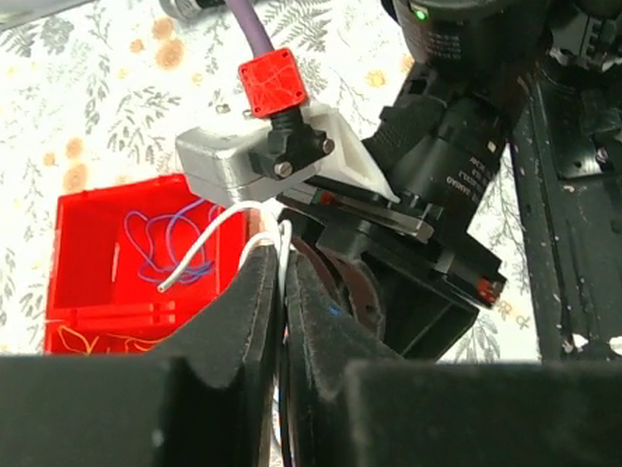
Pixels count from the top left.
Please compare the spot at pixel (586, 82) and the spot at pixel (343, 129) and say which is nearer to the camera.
spot at pixel (343, 129)

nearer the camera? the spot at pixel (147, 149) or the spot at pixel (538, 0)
spot at pixel (538, 0)

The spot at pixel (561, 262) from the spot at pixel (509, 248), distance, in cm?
3.9

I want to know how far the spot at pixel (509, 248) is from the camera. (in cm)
44.9

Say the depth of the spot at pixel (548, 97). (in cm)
45.9

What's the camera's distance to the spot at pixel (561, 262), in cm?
43.8

